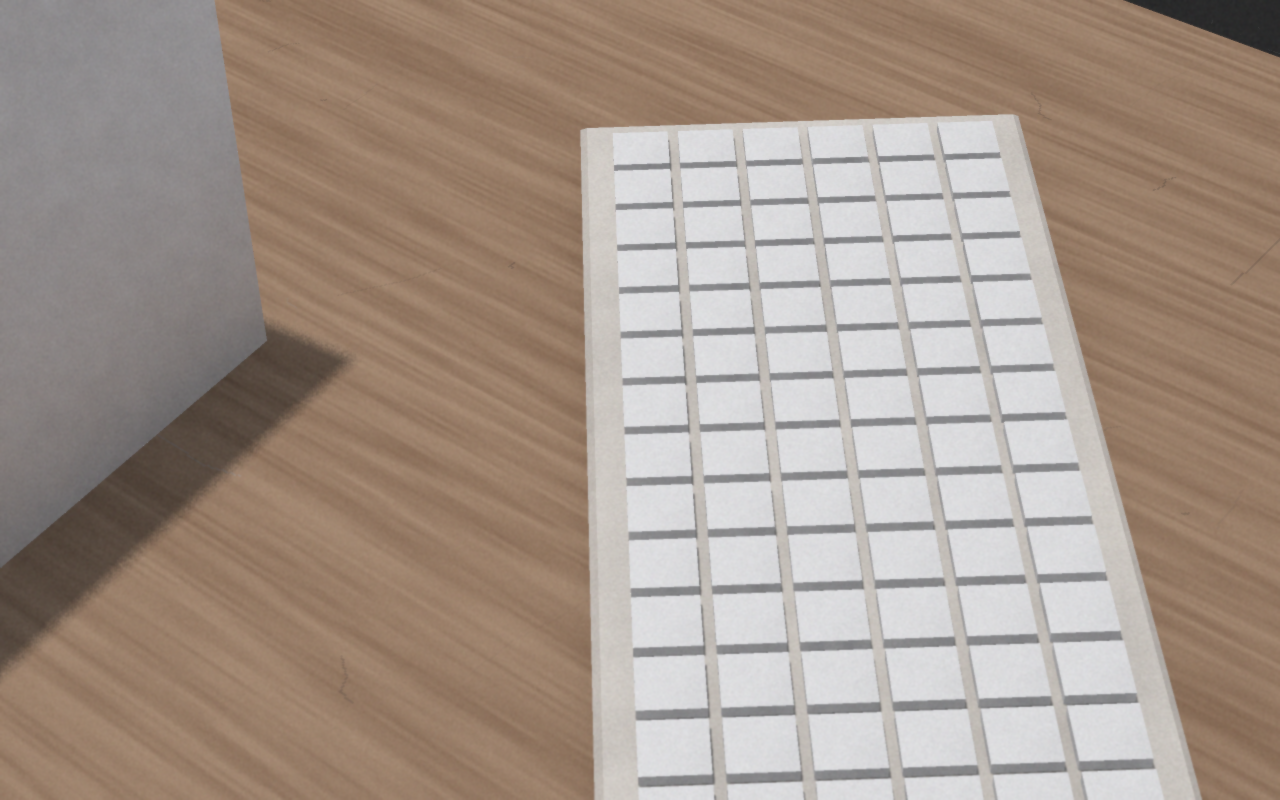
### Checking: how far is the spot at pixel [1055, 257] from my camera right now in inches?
26

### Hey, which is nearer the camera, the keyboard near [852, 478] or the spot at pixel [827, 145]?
keyboard near [852, 478]

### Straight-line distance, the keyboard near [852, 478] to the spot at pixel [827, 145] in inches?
5

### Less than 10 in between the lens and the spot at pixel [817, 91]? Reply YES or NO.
NO.

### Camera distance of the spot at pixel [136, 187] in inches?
23

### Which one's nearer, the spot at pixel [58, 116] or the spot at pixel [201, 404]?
spot at pixel [58, 116]

